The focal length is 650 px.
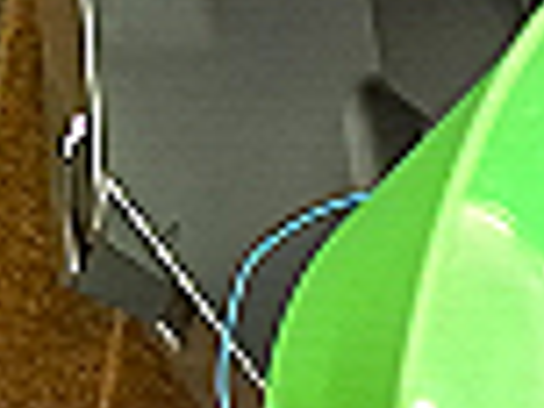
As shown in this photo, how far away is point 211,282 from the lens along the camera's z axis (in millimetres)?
419

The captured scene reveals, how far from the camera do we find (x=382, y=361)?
0.415 feet

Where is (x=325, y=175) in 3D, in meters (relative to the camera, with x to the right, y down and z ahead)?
(0.036, -0.020, 0.461)

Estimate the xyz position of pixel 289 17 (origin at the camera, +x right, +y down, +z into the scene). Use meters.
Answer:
(0.013, -0.138, 0.481)

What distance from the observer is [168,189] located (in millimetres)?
423

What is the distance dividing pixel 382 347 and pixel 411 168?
0.04 meters

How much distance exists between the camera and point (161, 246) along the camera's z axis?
0.41 meters

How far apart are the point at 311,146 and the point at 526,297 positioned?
27.8 cm

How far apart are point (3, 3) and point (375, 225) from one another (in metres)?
0.68

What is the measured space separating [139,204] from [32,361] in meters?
0.39

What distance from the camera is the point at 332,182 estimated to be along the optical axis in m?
0.46

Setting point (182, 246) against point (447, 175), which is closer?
point (447, 175)

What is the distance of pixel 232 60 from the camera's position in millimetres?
461

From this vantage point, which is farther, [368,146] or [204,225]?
[368,146]

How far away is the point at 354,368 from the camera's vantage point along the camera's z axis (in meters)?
0.13

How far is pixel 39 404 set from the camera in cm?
70.7

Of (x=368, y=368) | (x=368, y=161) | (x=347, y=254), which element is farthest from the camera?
(x=368, y=161)

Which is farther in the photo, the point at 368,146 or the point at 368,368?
the point at 368,146

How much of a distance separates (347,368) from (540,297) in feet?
0.28

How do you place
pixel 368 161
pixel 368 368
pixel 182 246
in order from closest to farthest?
pixel 368 368 < pixel 182 246 < pixel 368 161

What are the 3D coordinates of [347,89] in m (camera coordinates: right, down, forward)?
(0.053, -0.083, 0.480)

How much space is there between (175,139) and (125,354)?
1.294ft

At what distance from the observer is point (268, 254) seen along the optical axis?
0.43 meters
